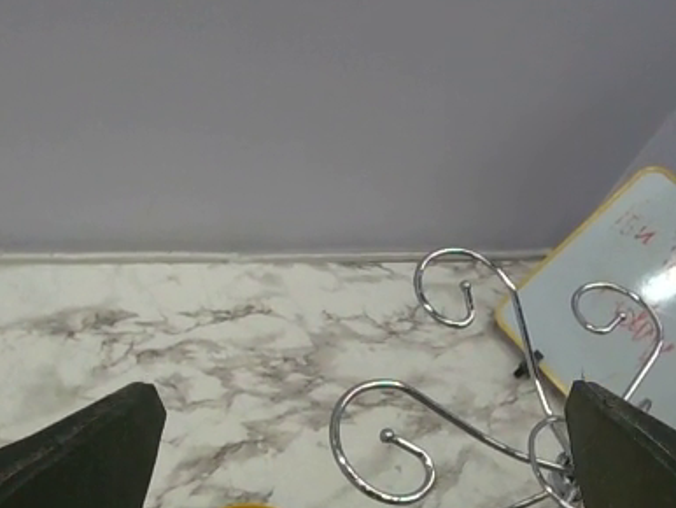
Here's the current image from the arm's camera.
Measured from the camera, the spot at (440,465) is 68.2 cm away.
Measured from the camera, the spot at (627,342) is 78.1 cm away.
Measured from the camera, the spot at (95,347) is 65.0 cm away.
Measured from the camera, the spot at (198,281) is 75.7 cm away.
